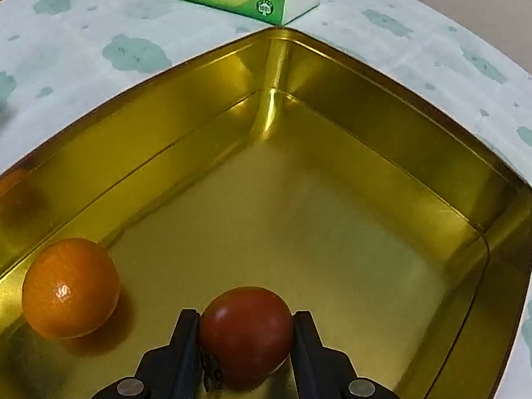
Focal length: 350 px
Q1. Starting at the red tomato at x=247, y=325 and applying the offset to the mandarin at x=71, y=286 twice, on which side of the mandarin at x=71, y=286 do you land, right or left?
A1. left

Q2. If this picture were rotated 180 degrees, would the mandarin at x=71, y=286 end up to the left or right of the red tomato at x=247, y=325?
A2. right

